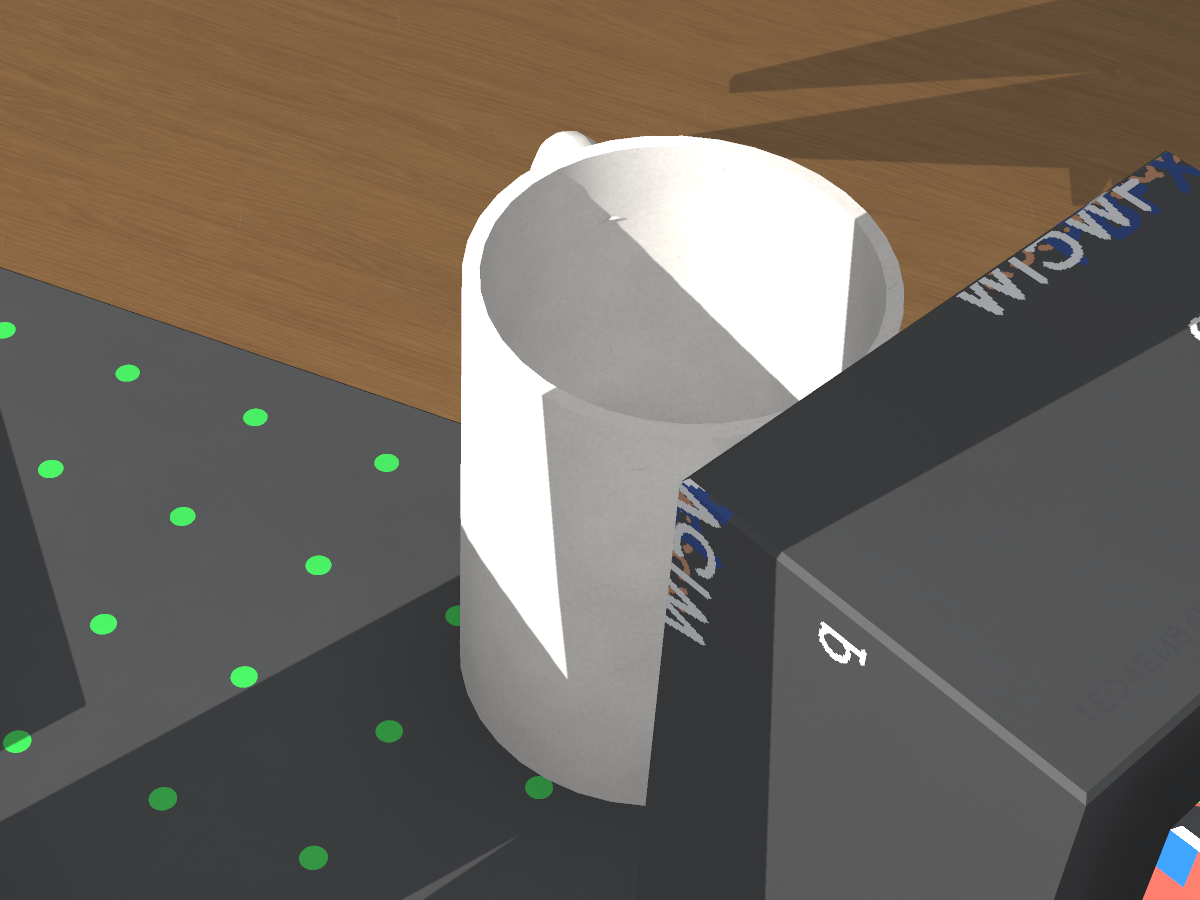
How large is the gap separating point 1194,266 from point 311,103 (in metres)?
1.452

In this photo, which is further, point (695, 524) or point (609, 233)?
point (609, 233)

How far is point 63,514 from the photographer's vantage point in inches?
19.19

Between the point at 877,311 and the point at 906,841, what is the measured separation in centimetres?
14.1

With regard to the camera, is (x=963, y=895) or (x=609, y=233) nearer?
(x=963, y=895)

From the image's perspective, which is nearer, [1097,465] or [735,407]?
[1097,465]

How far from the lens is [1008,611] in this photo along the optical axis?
0.269m

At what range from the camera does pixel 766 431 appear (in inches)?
11.31

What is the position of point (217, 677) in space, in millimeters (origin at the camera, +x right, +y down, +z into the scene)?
(-75, 45, 461)

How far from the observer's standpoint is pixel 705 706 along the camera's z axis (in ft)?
0.998

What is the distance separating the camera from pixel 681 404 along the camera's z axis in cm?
46.7

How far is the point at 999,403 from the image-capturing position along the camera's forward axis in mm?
292

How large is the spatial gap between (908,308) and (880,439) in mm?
1324

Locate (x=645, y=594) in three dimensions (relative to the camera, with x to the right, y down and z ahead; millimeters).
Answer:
(8, 25, 400)

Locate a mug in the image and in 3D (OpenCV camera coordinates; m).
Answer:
[647, 333], at (0.009, -0.022, 0.453)

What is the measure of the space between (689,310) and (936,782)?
18.9cm

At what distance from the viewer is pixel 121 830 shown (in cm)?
43.5

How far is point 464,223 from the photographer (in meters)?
1.634
